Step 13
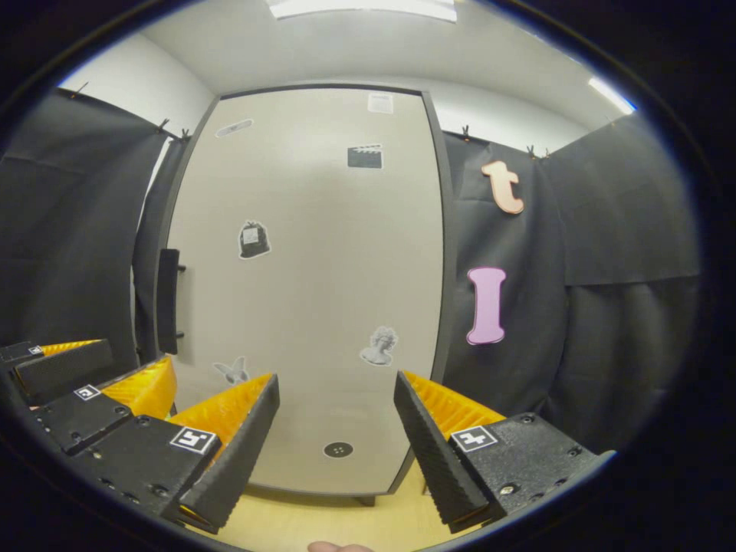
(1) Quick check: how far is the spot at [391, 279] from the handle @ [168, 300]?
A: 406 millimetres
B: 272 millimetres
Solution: B
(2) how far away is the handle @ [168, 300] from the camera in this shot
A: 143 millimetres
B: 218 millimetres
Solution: B
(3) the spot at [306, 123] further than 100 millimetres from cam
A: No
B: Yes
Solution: B
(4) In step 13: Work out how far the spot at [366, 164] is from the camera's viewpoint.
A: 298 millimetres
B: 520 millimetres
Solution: A
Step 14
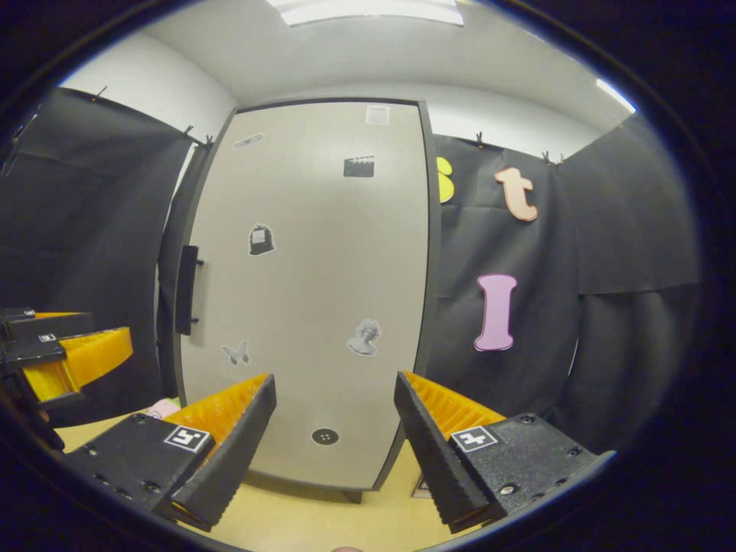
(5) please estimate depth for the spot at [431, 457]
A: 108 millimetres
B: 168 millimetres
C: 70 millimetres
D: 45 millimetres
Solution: C
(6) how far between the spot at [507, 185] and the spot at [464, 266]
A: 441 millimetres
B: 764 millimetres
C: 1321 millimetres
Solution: A
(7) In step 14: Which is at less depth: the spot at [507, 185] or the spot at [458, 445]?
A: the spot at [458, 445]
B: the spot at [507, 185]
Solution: A
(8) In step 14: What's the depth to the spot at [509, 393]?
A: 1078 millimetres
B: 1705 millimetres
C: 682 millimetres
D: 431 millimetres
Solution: C
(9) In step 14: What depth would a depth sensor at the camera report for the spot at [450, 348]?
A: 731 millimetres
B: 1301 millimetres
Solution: A
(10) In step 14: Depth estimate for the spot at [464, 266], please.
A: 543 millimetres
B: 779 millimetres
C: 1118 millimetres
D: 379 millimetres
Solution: B
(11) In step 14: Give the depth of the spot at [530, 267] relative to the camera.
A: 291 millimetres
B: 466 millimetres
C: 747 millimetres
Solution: C
